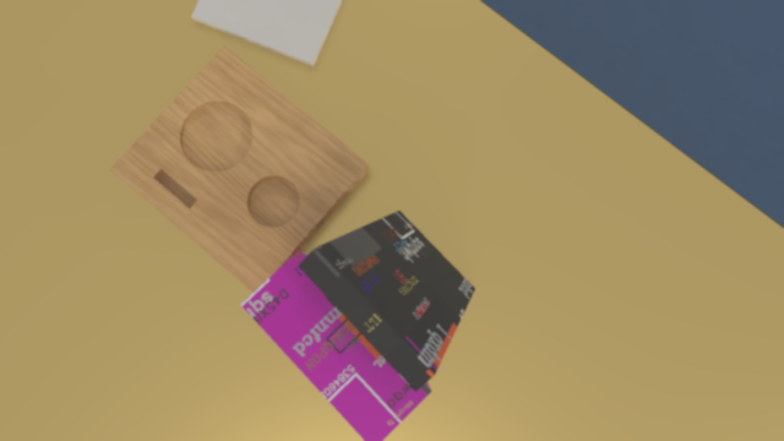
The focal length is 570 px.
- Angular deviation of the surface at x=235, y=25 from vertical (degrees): 89
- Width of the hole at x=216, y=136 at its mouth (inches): 1.7
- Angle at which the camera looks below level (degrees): 82
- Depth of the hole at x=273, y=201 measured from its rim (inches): 0.3
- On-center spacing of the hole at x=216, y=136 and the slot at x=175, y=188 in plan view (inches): 1.5
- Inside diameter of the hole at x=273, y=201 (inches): 1.2
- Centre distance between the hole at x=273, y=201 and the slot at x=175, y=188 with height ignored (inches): 2.3
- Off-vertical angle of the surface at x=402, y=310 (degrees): 21
